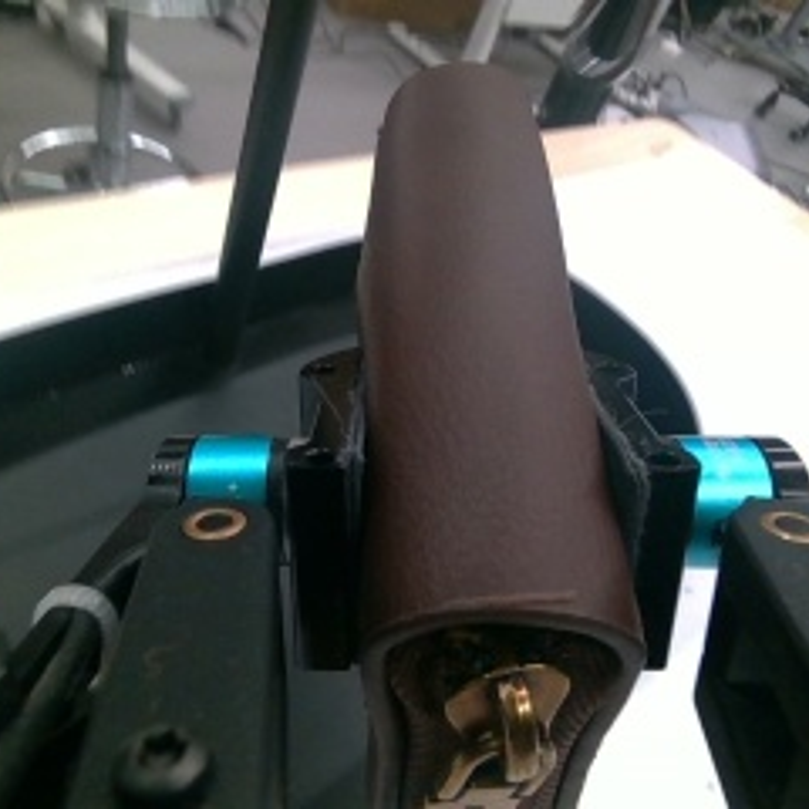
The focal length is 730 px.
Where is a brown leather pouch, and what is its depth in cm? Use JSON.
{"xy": [500, 628], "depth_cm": 7.8}
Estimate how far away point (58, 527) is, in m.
0.199
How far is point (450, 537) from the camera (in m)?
0.079
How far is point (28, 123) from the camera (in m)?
1.479
